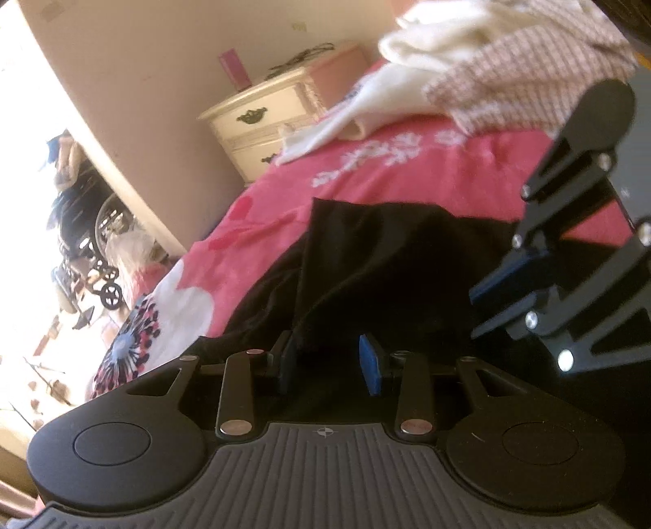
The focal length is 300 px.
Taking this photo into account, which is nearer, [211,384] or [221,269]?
[211,384]

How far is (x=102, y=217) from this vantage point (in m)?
1.107

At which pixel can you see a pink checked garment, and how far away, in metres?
[529,77], 0.211 metres

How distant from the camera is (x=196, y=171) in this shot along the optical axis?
42.08 inches

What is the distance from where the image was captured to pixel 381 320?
0.165 m

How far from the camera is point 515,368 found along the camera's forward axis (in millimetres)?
119

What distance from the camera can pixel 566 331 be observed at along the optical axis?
0.084 meters

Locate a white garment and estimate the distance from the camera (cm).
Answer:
(440, 44), 28.2 cm

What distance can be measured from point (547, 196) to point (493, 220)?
64mm

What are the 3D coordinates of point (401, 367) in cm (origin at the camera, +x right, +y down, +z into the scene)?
(2.3, 3.4, 9.5)

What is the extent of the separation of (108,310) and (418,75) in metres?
1.708

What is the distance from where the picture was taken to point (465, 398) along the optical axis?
7.1cm

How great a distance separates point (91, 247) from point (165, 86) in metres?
0.881

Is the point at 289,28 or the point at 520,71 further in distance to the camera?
the point at 289,28

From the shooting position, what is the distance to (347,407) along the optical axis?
0.463 feet

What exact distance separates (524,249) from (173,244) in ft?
4.263

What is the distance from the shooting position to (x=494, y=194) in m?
0.210

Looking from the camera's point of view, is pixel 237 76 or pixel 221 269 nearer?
pixel 221 269

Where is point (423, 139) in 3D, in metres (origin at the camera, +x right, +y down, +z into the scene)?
(0.100, -0.136, 0.298)
